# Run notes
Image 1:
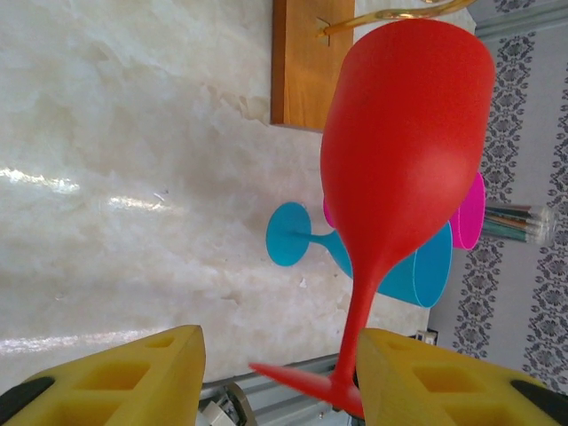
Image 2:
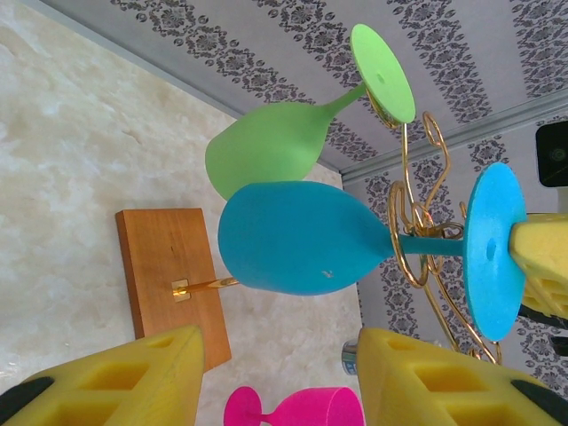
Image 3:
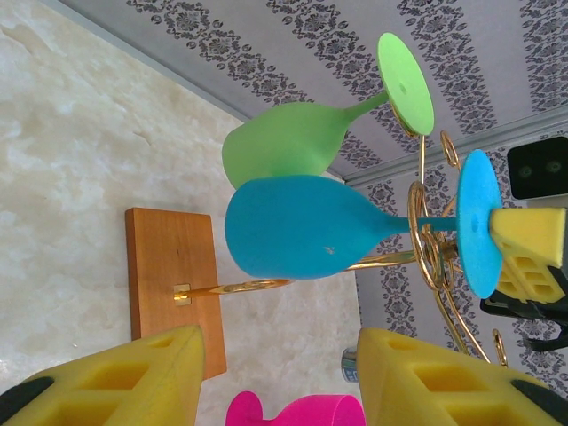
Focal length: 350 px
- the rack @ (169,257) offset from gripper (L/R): Left 13.6 cm.
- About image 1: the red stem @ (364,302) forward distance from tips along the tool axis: 4.8 cm.
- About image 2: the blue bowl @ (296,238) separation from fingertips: 11.4 cm.
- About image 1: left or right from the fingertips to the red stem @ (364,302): Right.
